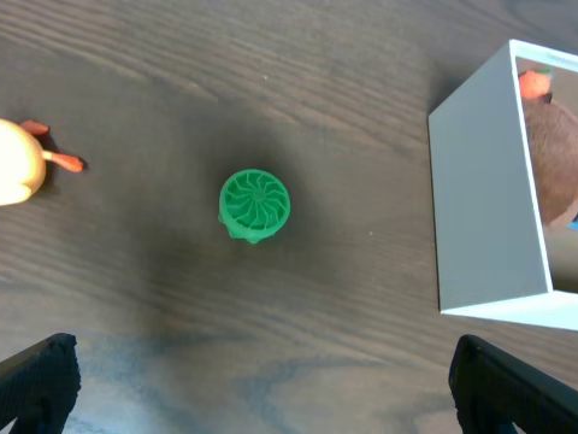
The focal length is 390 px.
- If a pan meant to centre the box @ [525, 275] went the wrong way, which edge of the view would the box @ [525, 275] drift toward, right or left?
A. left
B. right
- B
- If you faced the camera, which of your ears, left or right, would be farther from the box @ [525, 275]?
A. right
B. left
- A
